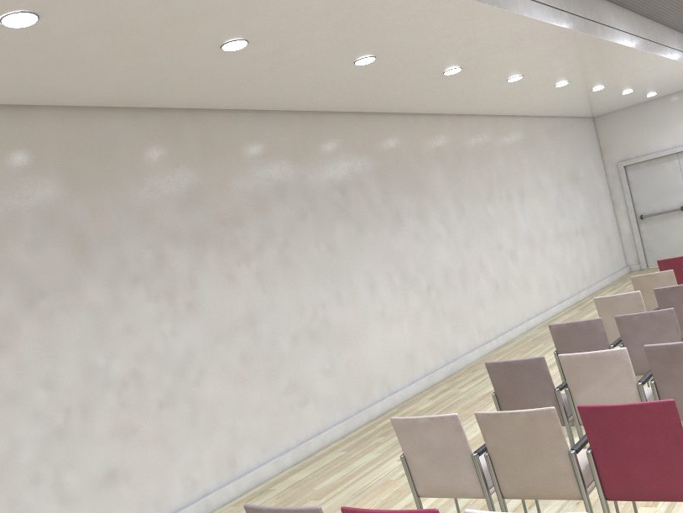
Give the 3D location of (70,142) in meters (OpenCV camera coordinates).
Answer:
(-2.14, -0.90, 5.91)

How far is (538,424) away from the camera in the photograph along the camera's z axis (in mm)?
3693

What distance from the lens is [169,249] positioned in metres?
6.49

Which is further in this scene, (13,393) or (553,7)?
(553,7)

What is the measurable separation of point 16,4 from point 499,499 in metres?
3.63

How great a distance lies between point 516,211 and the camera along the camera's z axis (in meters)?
12.4

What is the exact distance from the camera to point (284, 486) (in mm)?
6472

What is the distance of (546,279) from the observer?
12866mm

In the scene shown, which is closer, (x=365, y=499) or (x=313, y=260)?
(x=365, y=499)

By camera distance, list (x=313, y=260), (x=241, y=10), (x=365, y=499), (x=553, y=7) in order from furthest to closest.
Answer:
1. (x=313, y=260)
2. (x=553, y=7)
3. (x=365, y=499)
4. (x=241, y=10)

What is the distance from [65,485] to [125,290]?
158 centimetres

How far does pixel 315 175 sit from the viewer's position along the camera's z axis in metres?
8.31

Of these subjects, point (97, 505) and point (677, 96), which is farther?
point (677, 96)

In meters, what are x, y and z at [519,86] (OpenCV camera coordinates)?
(2.39, -2.28, 10.06)

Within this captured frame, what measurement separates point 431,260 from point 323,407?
3.06m

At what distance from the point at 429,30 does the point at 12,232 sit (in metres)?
3.65

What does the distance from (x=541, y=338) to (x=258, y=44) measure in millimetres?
6882

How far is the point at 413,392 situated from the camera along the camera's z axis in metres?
8.92

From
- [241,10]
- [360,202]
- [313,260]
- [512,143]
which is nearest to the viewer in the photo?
[241,10]

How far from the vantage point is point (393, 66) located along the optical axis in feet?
23.7

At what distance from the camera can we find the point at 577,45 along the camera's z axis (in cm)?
833

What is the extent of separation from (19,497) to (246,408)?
2.24 m

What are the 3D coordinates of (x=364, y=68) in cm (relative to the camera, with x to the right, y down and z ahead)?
(22, -176, 701)
